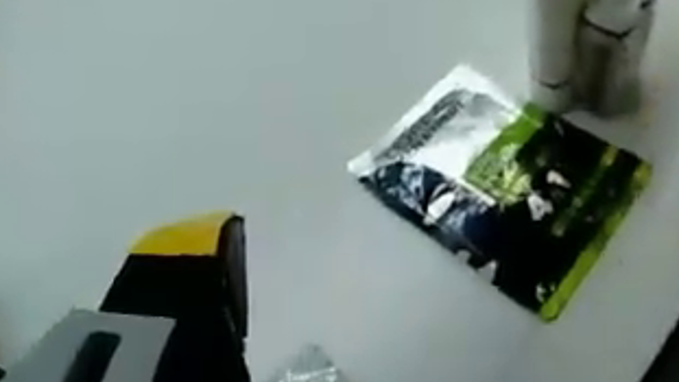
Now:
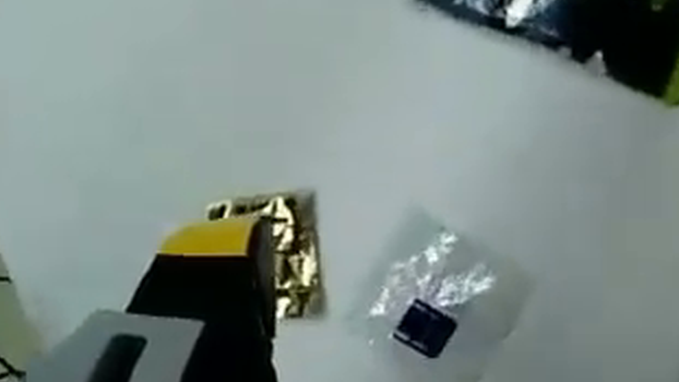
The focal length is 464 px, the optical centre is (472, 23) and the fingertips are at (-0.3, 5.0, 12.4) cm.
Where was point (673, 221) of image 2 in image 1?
out of view
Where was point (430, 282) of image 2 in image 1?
out of view
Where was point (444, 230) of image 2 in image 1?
[330, 365]
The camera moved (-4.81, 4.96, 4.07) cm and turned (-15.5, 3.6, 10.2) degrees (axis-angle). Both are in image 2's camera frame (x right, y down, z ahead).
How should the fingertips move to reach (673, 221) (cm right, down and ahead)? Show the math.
Same point in image 1: out of view, so can't triangulate
Estimated depth ~ 17.3 cm
Right of the camera ~ 8.6 cm
Down from the camera ~ 8.5 cm
Offset = (right, down, depth) - fingertips = (8.6, 8.5, 17.3) - (-0.3, 5.0, 12.4) = (8.9, 3.5, 4.9) cm
If I closed now, would that point be between the fingertips? no
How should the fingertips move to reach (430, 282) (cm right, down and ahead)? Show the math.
Same point in image 1: out of view, so can't triangulate
Estimated depth ~ 17.6 cm
Right of the camera ~ -1.8 cm
Down from the camera ~ 11.1 cm
Offset = (right, down, depth) - fingertips = (-1.8, 11.1, 17.6) - (-0.3, 5.0, 12.4) = (-1.5, 6.1, 5.2) cm
If I closed now, would that point be between the fingertips? no
